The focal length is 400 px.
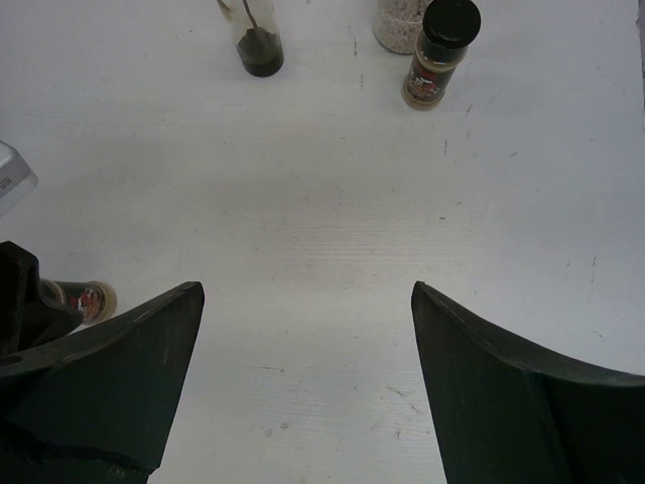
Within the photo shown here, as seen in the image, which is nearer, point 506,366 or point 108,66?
point 506,366

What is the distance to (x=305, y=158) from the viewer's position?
37.8 centimetres

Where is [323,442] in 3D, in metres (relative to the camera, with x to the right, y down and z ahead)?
(0.000, 0.171, 0.347)

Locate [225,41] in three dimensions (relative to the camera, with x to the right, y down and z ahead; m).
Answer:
(-0.098, -0.208, 0.395)

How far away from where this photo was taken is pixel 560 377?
0.208ft

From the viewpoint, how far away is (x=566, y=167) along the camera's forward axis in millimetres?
367

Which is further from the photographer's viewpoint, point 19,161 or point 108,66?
point 108,66

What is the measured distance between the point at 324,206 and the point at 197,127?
5.82 inches

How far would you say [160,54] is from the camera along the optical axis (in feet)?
1.298

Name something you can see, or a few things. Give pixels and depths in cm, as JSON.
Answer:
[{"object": "pale jar", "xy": [395, 22], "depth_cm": 35.1}, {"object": "dark brown jar", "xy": [435, 55], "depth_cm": 29.5}]

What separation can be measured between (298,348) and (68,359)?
0.955 ft

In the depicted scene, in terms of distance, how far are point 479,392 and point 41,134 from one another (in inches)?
18.17

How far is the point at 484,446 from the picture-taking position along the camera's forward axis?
3.36 inches

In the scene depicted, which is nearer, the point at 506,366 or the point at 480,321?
the point at 506,366

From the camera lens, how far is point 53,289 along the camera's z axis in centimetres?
28.5

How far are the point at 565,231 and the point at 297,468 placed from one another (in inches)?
12.73

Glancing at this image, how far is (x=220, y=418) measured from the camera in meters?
0.352

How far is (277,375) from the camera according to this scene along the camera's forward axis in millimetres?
355
